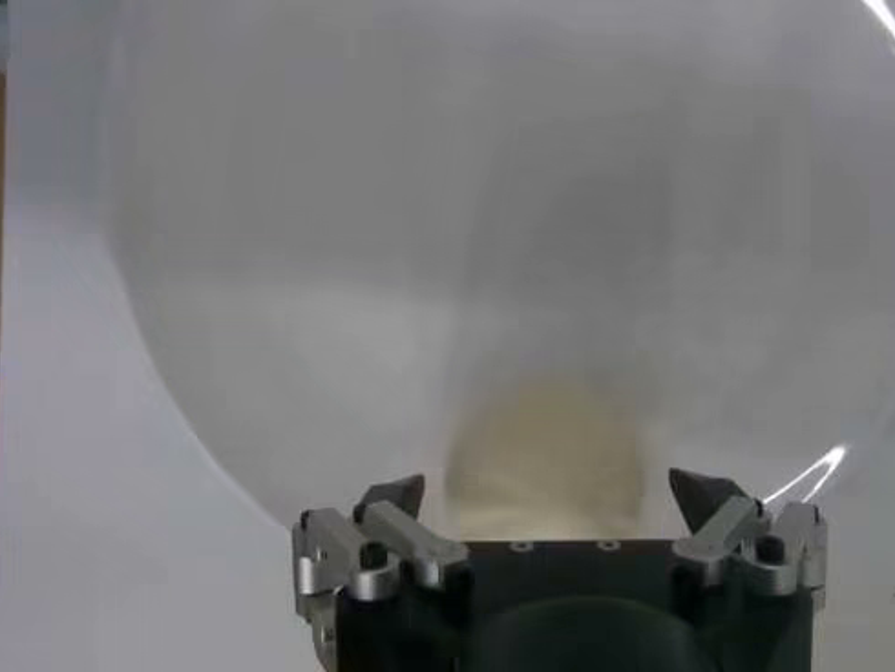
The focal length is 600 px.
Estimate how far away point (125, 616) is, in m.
0.248
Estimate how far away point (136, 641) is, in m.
0.251
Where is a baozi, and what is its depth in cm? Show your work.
Pixel: (547, 450)
Endpoints: (449, 462), (642, 457)
Span in pixels = √((642 - 449)² + (462 - 457)²) = 193 px
Physical span ≈ 8.3 cm
Depth = focal length · physical span / span in pixels = 600 · 8.3 / 193 = 25.8 cm
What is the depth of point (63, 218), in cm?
22.2
